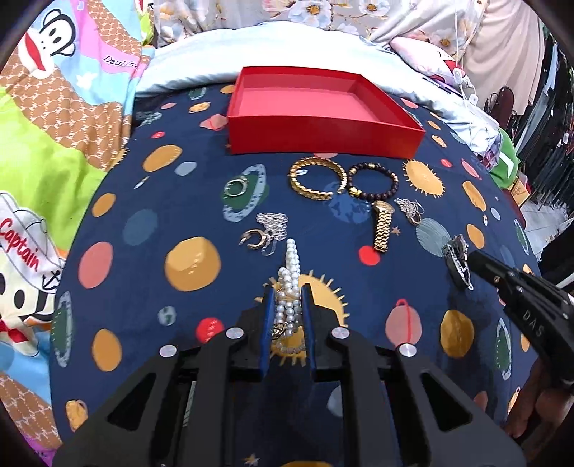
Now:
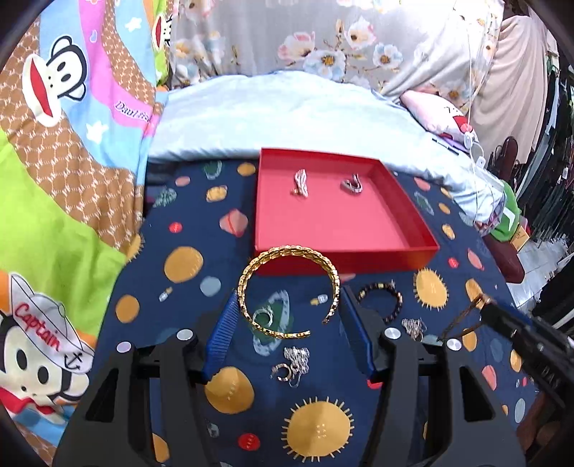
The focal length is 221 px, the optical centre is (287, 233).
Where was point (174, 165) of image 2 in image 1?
[161, 98]
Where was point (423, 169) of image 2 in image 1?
[409, 91]
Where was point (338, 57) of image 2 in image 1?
[323, 6]
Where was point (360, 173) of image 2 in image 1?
[343, 89]
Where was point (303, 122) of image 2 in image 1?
[286, 54]
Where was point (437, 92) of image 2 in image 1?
[427, 40]
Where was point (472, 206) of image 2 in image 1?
[465, 134]
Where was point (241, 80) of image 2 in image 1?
[226, 32]
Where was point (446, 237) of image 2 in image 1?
[437, 143]
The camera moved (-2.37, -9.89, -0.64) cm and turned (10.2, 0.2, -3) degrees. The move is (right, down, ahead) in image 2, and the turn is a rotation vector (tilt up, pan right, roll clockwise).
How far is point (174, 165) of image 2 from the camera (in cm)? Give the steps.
In image 1: (161, 98)
Lens distortion: too large to triangulate
Depth by eye ≈ 39.9 cm
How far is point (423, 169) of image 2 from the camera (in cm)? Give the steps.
In image 1: (409, 91)
Lens distortion: too large to triangulate
Depth by eye ≈ 46.8 cm
